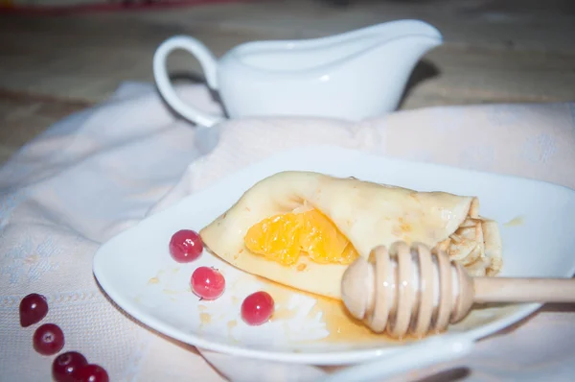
I'd like the distance from the camera to the creamer handle at 167,83. Answer in a sentence.
Answer: The creamer handle at 167,83 lies at roughly 49.7 centimeters from the camera.
I want to know how far the mandarin segment at 300,239 is from the camera. Answer in a sentence.
Answer: The range from the camera to the mandarin segment at 300,239 is 35.6 centimeters.
Calculate the distance from the point at 318,262 to the creamer handle at 167,83. Answer in a sentence.
Answer: The creamer handle at 167,83 lies at a distance from the point at 318,262 of about 19.2 centimeters.
For this image, determine the depth of the white ceramic creamer at 306,72. Answer in a sentence.
Answer: The white ceramic creamer at 306,72 lies at roughly 44.9 centimeters from the camera.
Could you estimate how far the cranberry at 185,246 is from the camera? Tell me briefly.
Answer: The cranberry at 185,246 sits 36.5 centimeters from the camera.
